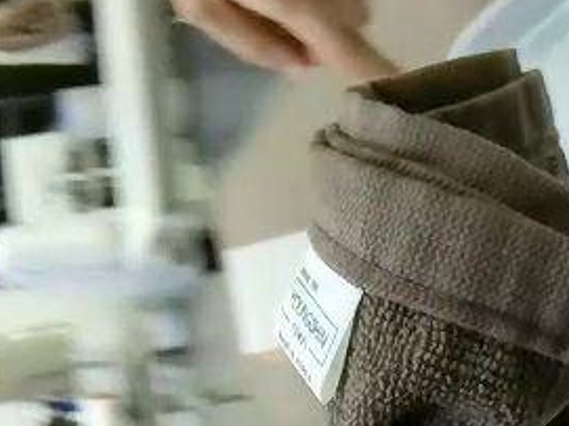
Compute the depth of the spot at pixel (294,259) in camera coordinates. Measure in mm.
The z-distance from the camera to the spot at pixel (294,259) is 734 mm.
How far away does the spot at pixel (127,53) sit from the point where this was shot (mm)?
Along the camera's viewing axis, the spot at pixel (127,53) is 2087 mm out.
what's the real distance the spot at pixel (465,252) to the spot at pixel (156,103)
Measure in mm.
The direct distance between the spot at pixel (465,252) and the spot at pixel (156,103) works out to 1950 mm.
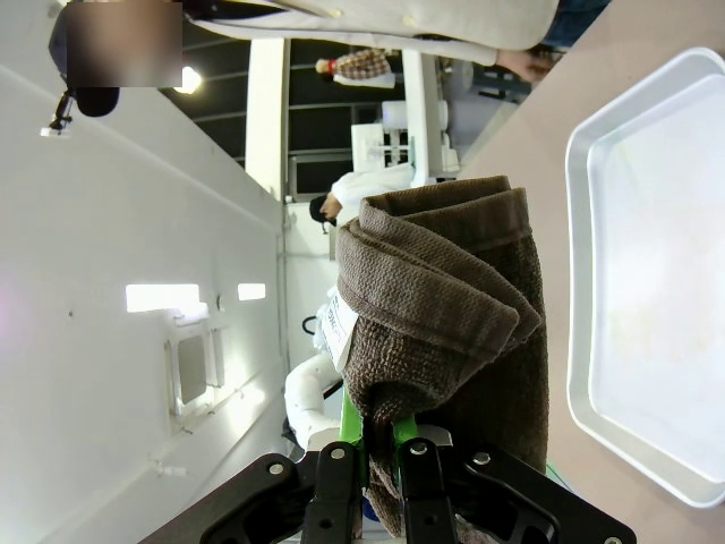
Compute the depth of the spot at pixel (148,227) in camera coordinates. Measure in mm.
The z-distance from the camera to the spot at pixel (148,227) is 2561 mm.
How far away does the spot at pixel (288,213) sit from the point where this was shot (mm)?
Along the camera's viewing axis, the spot at pixel (288,213) is 5813 mm out.
what's the real distance the spot at pixel (267,399) to the spot at pixel (288,213)
Measure in mm.
The direct distance between the spot at pixel (267,399) and the spot at pixel (288,213) works out to 2613 mm.
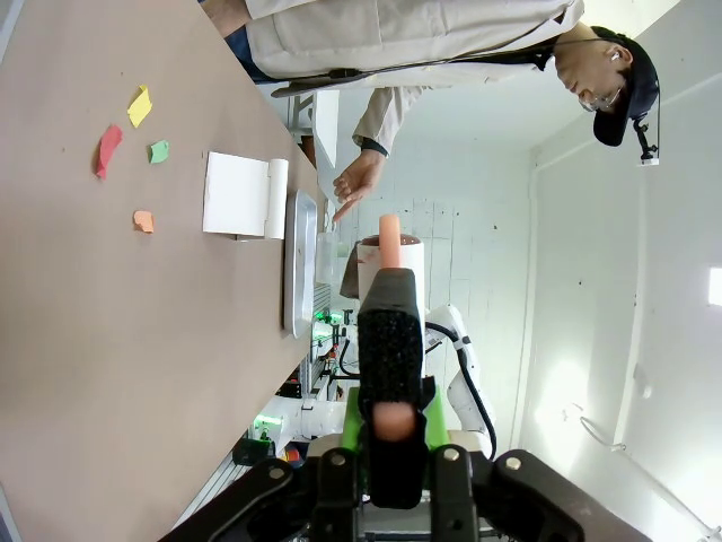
Compute the depth of the spot at pixel (299,356) in camera coordinates. Measure in mm.
The z-distance from the camera to the spot at pixel (299,356) is 1132 mm.
How far away does the spot at pixel (38,138) sit from the point where this was shot (mm)?
Along the camera's viewing axis, the spot at pixel (38,138) is 196 mm out.
what's the real distance the spot at pixel (609,426) to the spot at pixel (591,147)
Measure in mm.
The direct distance between the spot at pixel (609,426) and the spot at pixel (591,147) works out to 1973 mm.
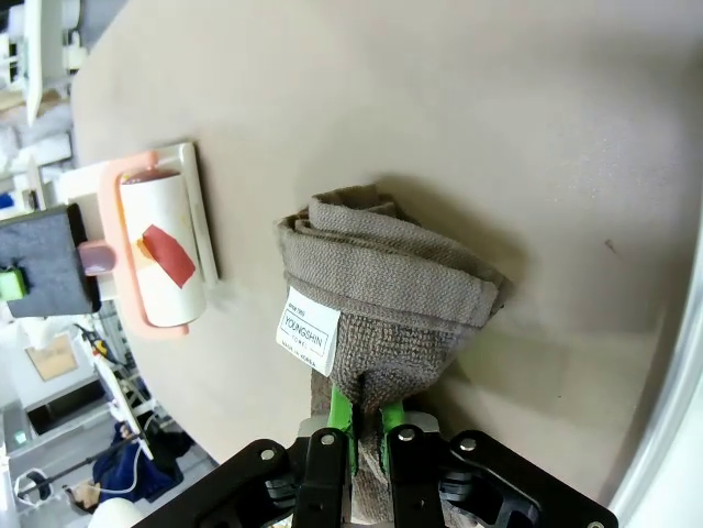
Compute the depth of the spot at pixel (582,429) in camera coordinates. Measure in mm.
The z-distance from the camera to the spot at pixel (582,429) is 134 mm.
How far away does the spot at pixel (638,177) sit from the point where this was shot (mm)?
Along the camera's viewing axis, the spot at pixel (638,177) is 97 mm out.
what's the real distance the spot at pixel (331,336) to the spot at pixel (638,177)
Measure in mm.
The direct distance between the spot at pixel (331,336) and the spot at pixel (638,177) works out to 106 mm.
